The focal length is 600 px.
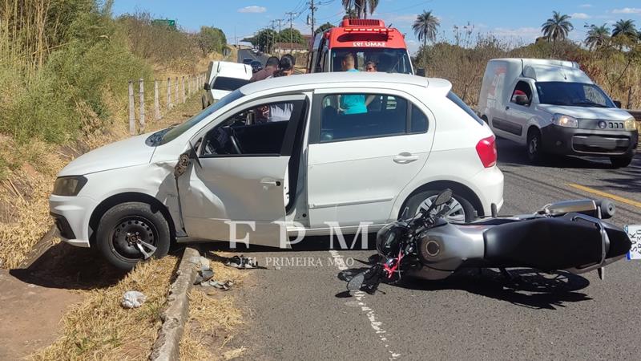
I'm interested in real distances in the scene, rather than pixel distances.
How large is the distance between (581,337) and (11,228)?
20.0 feet

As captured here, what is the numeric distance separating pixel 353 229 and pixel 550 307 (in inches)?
77.4

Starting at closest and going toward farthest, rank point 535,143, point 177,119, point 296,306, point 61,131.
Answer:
point 296,306, point 61,131, point 535,143, point 177,119

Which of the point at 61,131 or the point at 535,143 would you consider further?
the point at 535,143

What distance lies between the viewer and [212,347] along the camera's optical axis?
418 centimetres

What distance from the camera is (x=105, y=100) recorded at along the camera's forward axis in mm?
14148

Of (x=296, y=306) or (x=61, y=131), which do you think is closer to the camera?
(x=296, y=306)

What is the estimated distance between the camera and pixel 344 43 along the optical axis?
14.0 m

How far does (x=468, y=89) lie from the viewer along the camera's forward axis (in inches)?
1117

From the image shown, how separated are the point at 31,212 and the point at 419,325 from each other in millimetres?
5356

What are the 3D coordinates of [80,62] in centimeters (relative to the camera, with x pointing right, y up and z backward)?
(-484, 238, -1213)

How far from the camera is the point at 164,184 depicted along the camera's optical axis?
564 cm

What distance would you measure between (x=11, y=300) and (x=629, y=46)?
2528 centimetres

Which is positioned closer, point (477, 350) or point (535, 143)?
point (477, 350)

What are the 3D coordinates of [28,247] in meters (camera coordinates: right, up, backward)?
(-3.38, -0.77, -6.97)

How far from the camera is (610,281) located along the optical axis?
545 centimetres

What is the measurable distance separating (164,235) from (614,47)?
24909 millimetres

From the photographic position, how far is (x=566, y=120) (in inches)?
454

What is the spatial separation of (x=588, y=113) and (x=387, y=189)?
748 cm

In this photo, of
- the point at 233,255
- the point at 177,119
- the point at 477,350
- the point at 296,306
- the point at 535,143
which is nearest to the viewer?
the point at 477,350

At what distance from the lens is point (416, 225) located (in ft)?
16.8

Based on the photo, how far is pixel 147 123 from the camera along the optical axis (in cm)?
1772

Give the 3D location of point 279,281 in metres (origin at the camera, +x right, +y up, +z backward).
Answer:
(-0.38, -0.93, -5.50)
